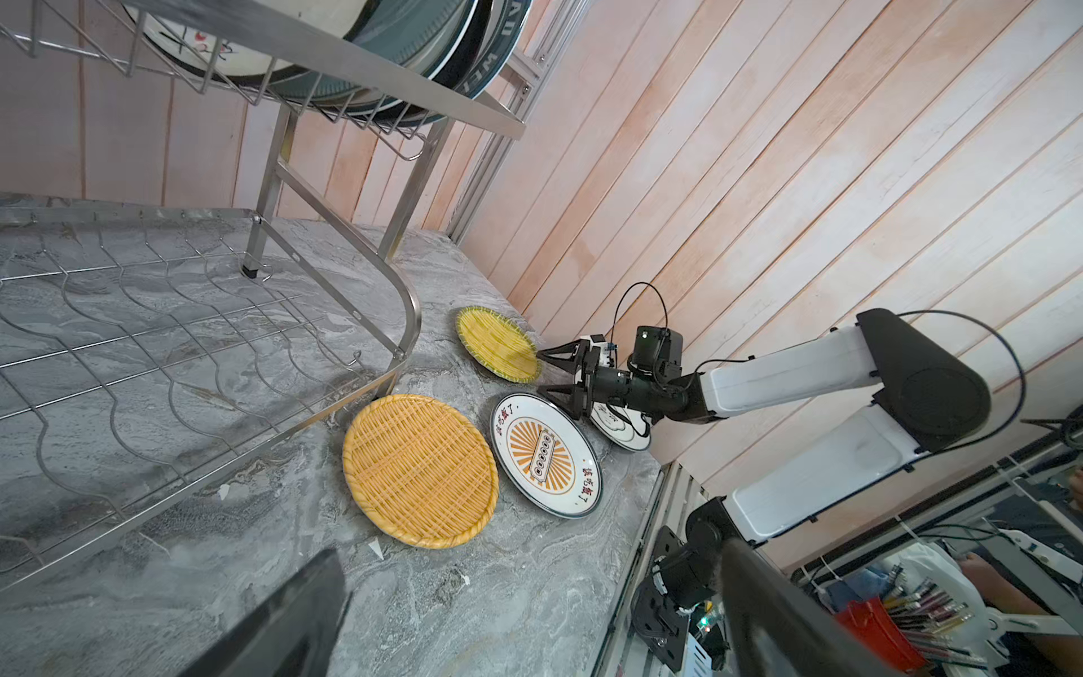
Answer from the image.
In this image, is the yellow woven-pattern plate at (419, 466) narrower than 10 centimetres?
no

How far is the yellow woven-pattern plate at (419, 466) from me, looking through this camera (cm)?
43.1

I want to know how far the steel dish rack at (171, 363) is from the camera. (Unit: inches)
14.0

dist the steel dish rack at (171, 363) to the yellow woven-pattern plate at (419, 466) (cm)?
25.1

